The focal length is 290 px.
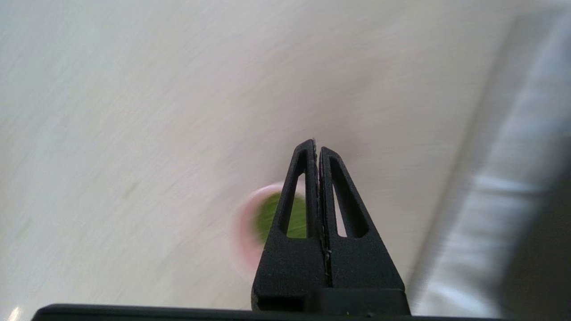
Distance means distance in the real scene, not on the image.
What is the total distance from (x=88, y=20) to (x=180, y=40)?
133mm

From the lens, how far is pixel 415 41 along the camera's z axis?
0.358 metres

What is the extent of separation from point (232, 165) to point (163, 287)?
0.598 feet

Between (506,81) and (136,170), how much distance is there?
47.7 centimetres

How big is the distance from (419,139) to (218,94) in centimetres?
26.0

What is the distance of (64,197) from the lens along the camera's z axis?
1.257 feet

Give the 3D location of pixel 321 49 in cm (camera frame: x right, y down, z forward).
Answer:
(4.4, -14.8, 36.5)

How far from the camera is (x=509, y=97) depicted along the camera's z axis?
0.349m

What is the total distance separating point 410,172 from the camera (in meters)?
0.359

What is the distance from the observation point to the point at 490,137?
1.152 feet

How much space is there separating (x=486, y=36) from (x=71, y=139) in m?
0.548

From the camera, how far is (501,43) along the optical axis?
0.352 m

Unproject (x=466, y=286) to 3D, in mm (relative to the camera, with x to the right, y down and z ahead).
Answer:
(214, 142, 343)

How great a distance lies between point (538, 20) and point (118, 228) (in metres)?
0.585

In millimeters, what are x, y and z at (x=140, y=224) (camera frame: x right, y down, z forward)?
(-191, 76, 376)

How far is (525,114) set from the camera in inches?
13.60

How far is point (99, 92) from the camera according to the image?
1.257ft

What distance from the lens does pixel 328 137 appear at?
1.196ft
